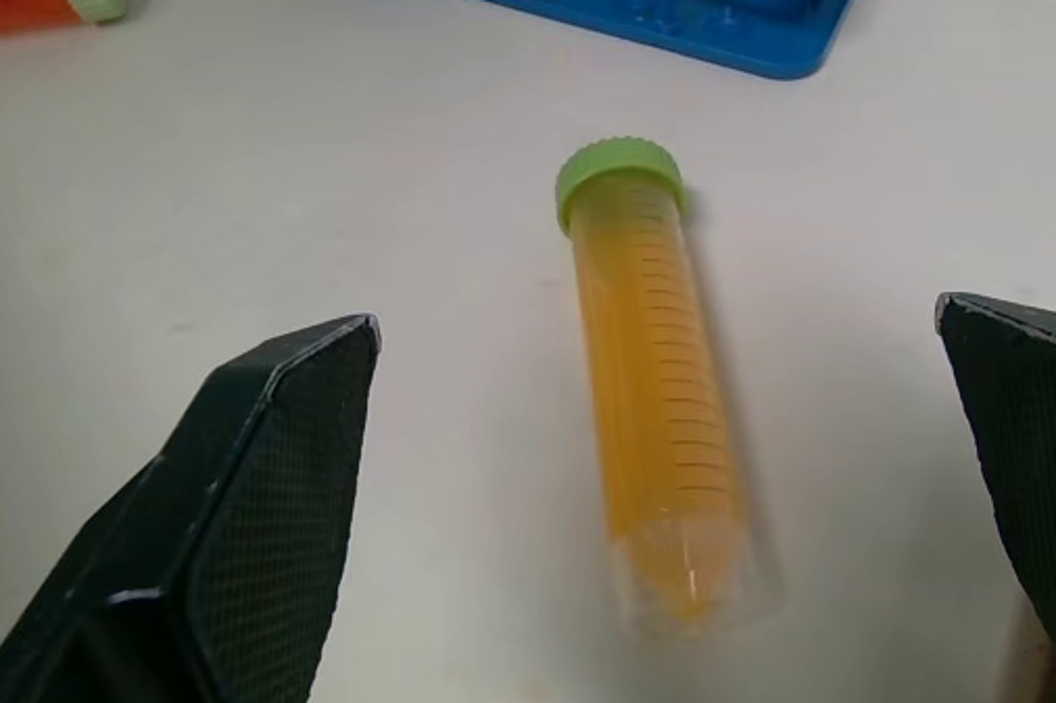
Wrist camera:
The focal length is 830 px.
I need the width of the yellow tube. (in cm) Tell me briefly.
That'd be about 2.8 cm.
I'm curious how long the yellow tube is. (in cm) Tell me briefly.
It measures roughly 11.5 cm.
